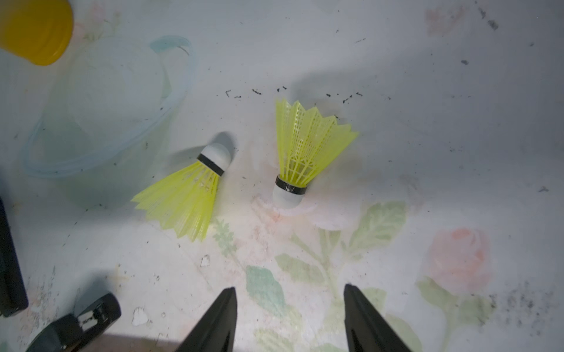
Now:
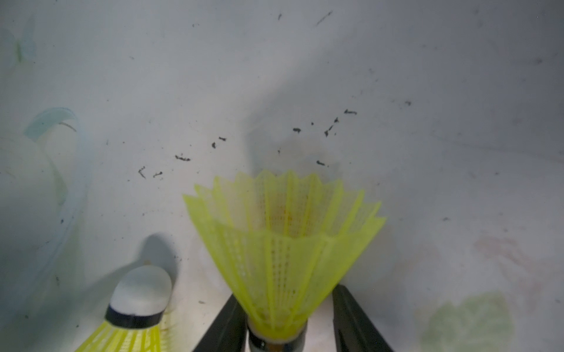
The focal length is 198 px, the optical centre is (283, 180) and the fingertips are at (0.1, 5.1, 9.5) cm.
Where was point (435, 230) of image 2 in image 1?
[383, 165]
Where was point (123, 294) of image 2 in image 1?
[210, 150]
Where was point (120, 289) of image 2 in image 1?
[208, 148]
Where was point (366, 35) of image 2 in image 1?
[379, 57]
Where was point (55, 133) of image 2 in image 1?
[173, 52]
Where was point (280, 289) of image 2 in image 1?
[308, 143]
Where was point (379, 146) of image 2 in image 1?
[369, 115]
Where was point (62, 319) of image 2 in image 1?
[143, 170]
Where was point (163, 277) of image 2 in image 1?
[228, 154]
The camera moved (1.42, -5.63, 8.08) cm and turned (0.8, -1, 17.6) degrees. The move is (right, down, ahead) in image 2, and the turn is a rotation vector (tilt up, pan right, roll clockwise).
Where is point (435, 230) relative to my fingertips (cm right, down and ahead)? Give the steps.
Same point in image 1: (383, 165)
Lens distortion: small
Without the rotation = (383, 165) rotated by (-0.8, 1, -17.6) degrees = (378, 137)
Disparity in y = 137 - 230 = -93 px
Pixels from centre = 137 - 180 = -43 px
Depth = (focal length * move down - pixels from centre * move ahead) / disparity = (198 * (-5.63) - (-43) * 8.08) / (-93) = (-1114.74 - (-347.44)) / (-93) = -767.3 / (-93) = 8.3 cm
Right of the camera: about 6.4 cm
Down from the camera: about 1.9 cm
From the fingertips = (right, down, depth) - fingertips = (6.4, 1.9, 8.3) - (0.1, 5.1, 9.5) = (6.3, -3.2, -1.2) cm
Between the fingers? no
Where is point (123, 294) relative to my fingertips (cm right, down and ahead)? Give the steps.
Same point in image 1: (210, 150)
Lens distortion: small, but non-square pixels can throw off triangulation
Depth: about 10.3 cm
Right of the camera: about -8.3 cm
Down from the camera: about 5.6 cm
From the fingertips = (right, down, depth) - fingertips = (-8.3, 5.6, 10.3) - (0.1, 5.1, 9.5) = (-8.4, 0.5, 0.8) cm
Between the fingers? no
